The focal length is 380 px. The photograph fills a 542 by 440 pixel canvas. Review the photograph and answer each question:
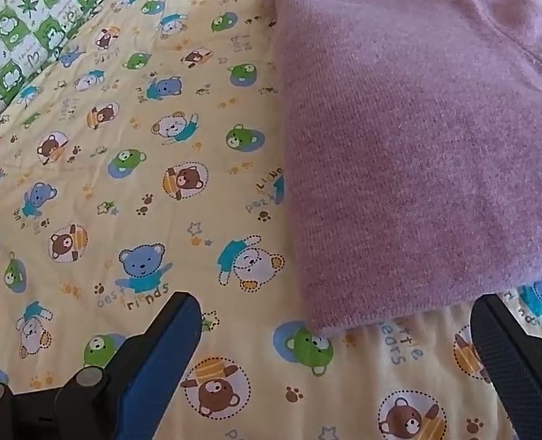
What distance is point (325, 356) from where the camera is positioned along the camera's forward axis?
0.170 metres

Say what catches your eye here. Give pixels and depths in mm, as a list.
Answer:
- yellow bear-print bedsheet (93, 210): 238 mm
- purple knit sweater (442, 148): 164 mm

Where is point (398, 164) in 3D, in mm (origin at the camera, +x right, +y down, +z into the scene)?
(57, -25, 166)

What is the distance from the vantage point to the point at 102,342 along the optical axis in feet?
0.606

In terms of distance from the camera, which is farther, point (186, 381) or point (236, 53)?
point (236, 53)

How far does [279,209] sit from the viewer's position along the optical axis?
0.223m

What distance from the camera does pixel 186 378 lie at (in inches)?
6.69

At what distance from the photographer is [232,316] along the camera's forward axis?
188mm

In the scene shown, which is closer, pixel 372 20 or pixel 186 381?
pixel 186 381

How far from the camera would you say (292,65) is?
211mm

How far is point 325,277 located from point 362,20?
0.529 feet

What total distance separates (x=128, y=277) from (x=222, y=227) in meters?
0.062

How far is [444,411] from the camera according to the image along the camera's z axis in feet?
0.475

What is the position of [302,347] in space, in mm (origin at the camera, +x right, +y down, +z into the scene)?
(13, 60, 174)

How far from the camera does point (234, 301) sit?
193 millimetres

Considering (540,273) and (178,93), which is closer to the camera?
(540,273)

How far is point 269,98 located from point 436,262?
0.598 feet
